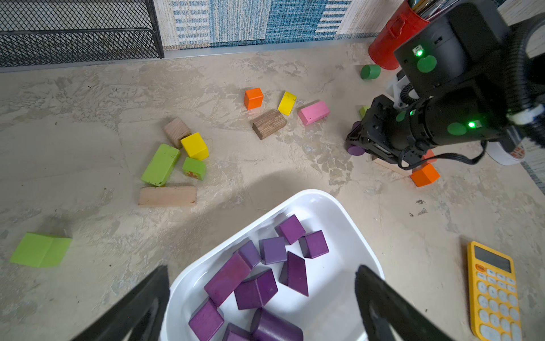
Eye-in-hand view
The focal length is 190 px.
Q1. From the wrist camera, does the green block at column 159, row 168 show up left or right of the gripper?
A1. The green block at column 159, row 168 lies to the gripper's left.

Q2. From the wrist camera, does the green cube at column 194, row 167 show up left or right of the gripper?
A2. The green cube at column 194, row 167 lies to the gripper's left.

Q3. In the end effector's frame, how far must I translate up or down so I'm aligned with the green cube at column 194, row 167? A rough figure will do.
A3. The gripper's vertical error to the green cube at column 194, row 167, expressed in its own frame, is 4 cm down.

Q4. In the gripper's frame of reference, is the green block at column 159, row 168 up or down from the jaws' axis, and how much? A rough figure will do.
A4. In the gripper's frame, the vertical correction needed to align with the green block at column 159, row 168 is 4 cm down.

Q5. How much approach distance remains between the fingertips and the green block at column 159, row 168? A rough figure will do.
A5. The green block at column 159, row 168 lies ahead of the gripper tips, along the gripper axis, by 19 cm.

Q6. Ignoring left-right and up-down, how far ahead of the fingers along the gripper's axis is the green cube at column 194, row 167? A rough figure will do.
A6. The along-axis distance from the fingertips to the green cube at column 194, row 167 works out to 18 cm.

